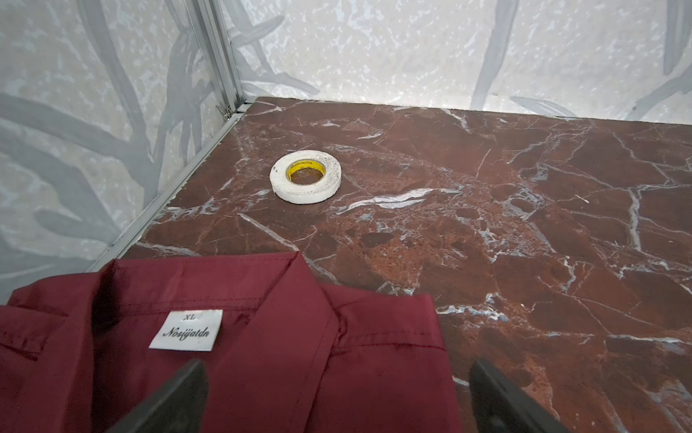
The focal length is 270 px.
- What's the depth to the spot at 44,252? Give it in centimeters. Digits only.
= 23.0
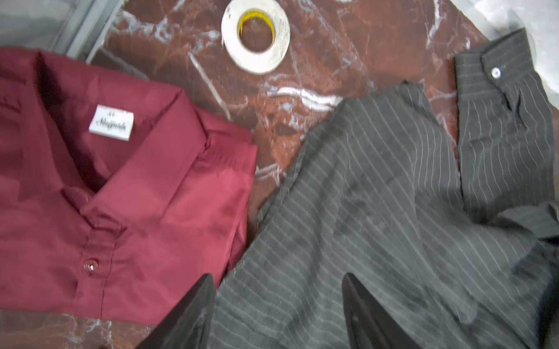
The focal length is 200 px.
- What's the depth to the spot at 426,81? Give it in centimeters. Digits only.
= 25.1
